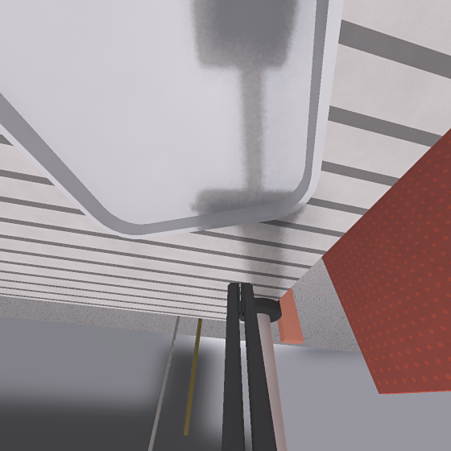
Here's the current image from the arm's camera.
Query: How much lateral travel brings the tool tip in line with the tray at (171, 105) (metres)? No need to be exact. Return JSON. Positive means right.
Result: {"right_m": -0.05}
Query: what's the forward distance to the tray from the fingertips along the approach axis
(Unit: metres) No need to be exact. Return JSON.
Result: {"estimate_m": 0.09}
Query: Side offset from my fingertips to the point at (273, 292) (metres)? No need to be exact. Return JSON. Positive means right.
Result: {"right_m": 0.08}
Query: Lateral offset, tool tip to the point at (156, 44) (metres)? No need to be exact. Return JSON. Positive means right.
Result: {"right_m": -0.05}
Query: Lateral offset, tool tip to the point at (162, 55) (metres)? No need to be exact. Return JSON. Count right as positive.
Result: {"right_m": -0.05}
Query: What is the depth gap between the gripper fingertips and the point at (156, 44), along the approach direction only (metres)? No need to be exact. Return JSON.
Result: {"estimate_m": 0.09}
